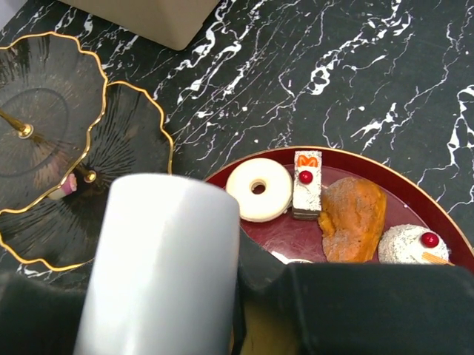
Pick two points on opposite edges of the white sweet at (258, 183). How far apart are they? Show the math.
Real span: about 6.7 cm
Edge pixels: (246, 161), (276, 216)
Span in pixels = sqrt((276 - 246)^2 + (216 - 161)^2) = 63 px
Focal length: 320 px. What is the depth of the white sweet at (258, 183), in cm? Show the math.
Distance = focal length * real span / span in pixels = 320 * 6.7 / 63 = 34.0 cm
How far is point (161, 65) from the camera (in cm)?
46.6
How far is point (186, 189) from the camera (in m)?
0.085
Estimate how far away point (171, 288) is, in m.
0.073
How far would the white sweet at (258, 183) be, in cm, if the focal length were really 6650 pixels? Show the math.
Distance = focal length * real span / span in pixels = 6650 * 6.7 / 63 = 707.2 cm
